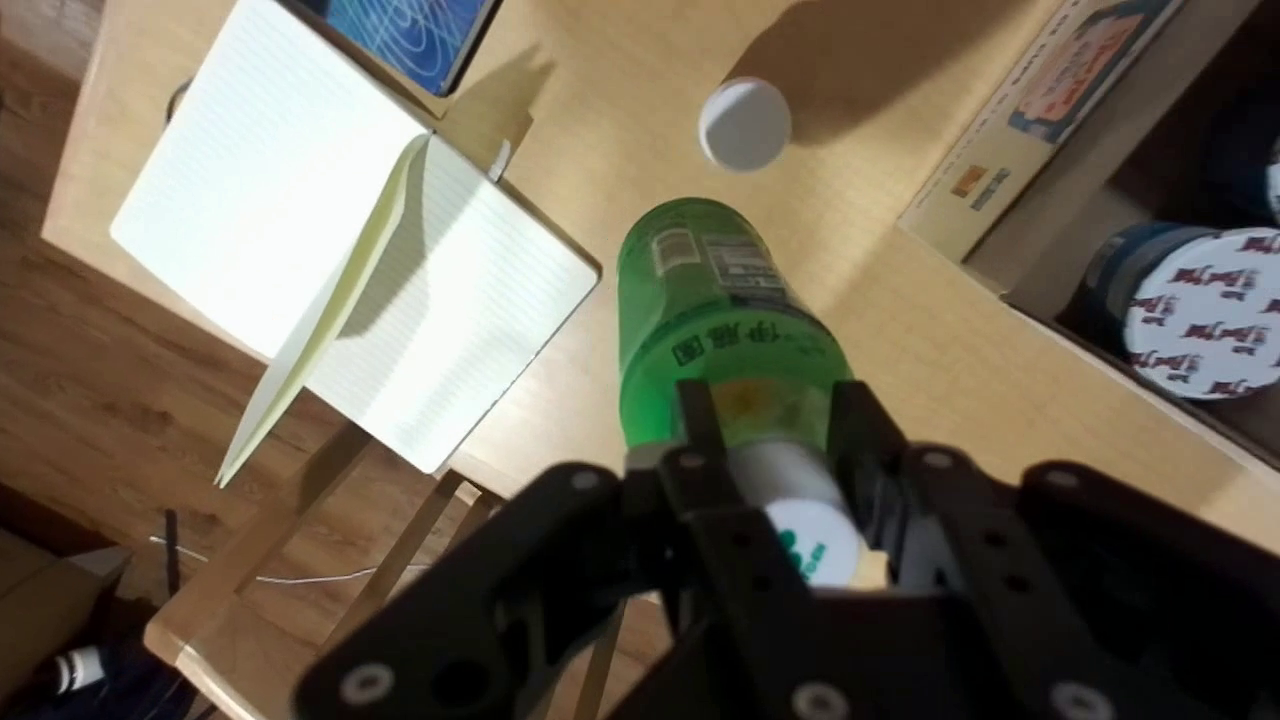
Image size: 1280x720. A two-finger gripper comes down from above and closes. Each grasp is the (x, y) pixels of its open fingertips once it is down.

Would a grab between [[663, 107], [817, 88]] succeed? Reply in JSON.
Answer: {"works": true}

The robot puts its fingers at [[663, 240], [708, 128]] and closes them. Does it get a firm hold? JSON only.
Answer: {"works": false, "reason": "finger_hits_object"}

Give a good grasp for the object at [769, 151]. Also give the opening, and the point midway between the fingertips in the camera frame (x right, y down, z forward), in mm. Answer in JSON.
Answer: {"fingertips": [[719, 184], [766, 63]], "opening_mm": 67, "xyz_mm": [53, -129, 402]}

